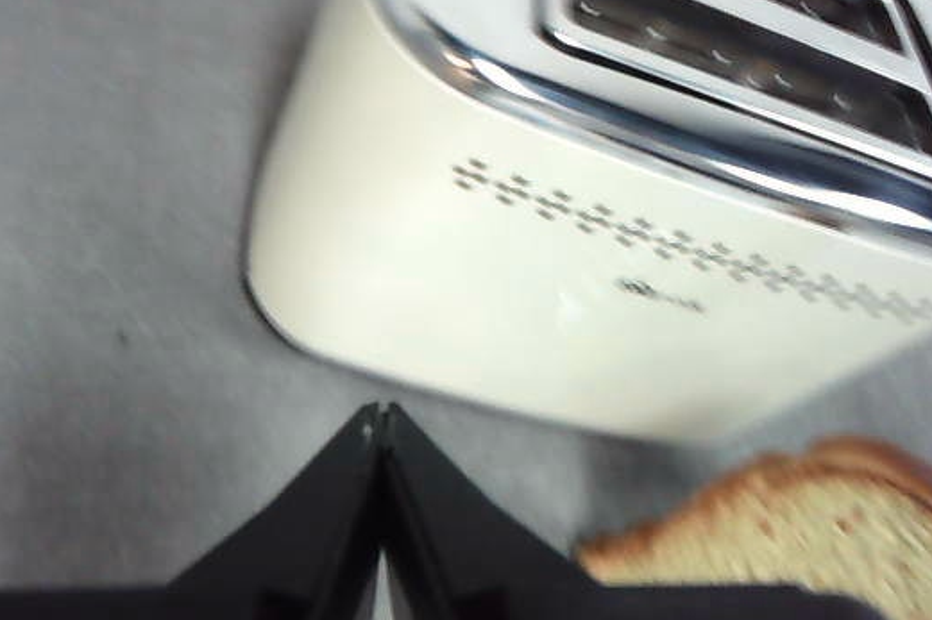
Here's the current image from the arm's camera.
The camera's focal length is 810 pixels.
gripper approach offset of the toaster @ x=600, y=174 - 9.9 centimeters
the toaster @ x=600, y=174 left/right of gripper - right
